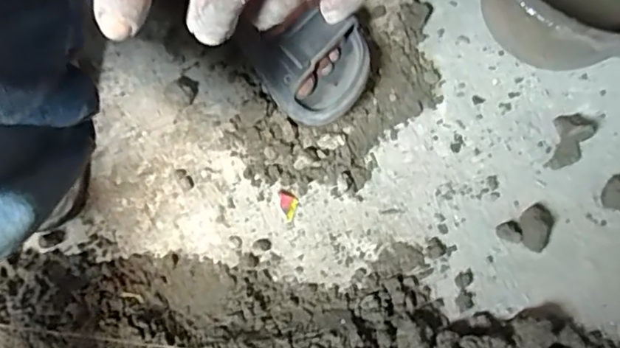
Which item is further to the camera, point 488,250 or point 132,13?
point 488,250

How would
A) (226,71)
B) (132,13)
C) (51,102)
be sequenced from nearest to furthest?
(132,13), (51,102), (226,71)

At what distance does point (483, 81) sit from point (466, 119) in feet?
0.16

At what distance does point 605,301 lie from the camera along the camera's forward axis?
21.90 inches

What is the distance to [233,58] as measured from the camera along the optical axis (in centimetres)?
62.7

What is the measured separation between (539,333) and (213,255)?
315mm

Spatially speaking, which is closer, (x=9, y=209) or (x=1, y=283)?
(x=9, y=209)

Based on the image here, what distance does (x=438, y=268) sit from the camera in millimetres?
562

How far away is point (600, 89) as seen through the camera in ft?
2.01

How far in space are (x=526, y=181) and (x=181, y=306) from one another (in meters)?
0.37

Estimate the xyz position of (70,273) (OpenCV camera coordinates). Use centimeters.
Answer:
(-23.2, 9.6, 55.2)

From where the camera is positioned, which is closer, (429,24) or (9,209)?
(9,209)

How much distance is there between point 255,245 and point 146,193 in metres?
0.13

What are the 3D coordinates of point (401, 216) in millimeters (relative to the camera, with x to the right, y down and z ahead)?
(92, 43, 577)

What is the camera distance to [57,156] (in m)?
0.29

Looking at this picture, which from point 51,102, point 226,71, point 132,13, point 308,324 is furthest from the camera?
point 226,71

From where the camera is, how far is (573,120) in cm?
58.8

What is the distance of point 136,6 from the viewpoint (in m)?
0.18

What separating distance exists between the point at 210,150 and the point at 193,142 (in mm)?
20

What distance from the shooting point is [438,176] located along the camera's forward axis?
1.924 ft

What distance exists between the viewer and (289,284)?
558 mm

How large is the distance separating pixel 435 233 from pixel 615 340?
0.641 feet

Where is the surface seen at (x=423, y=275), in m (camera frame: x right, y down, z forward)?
(0.112, 0.100, 0.561)
